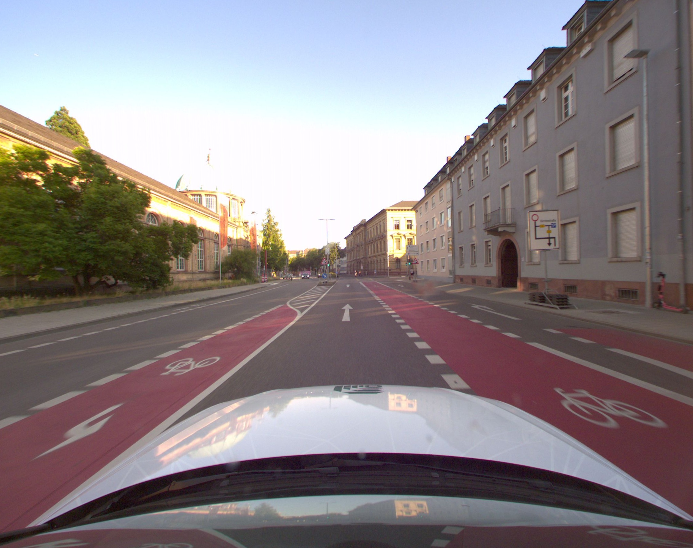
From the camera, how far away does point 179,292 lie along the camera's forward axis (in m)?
23.5

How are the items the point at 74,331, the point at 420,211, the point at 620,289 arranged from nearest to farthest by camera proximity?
the point at 74,331 < the point at 620,289 < the point at 420,211

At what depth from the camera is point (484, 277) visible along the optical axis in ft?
77.2

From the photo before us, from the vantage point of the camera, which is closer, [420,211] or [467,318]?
[467,318]

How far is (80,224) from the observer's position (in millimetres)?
15777

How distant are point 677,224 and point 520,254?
9.09 meters

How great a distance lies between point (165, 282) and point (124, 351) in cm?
1760

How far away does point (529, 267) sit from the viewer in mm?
17478

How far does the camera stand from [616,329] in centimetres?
735

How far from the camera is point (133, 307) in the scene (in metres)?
14.5

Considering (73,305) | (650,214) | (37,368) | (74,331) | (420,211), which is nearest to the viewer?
(37,368)

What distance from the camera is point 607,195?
38.8 feet

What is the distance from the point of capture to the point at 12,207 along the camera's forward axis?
1268cm

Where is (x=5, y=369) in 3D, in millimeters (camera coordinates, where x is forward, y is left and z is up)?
(5395, 5998, -1657)

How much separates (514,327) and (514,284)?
15623 mm

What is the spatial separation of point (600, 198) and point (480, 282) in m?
12.9

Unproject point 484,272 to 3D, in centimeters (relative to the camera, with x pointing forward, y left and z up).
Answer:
(2360, -1116, 13)

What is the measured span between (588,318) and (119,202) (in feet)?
65.7

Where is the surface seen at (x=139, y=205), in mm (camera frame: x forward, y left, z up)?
(18167, 12441, 4055)

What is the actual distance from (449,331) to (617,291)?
9.43m

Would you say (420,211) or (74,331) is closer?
(74,331)

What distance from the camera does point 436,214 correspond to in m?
36.1
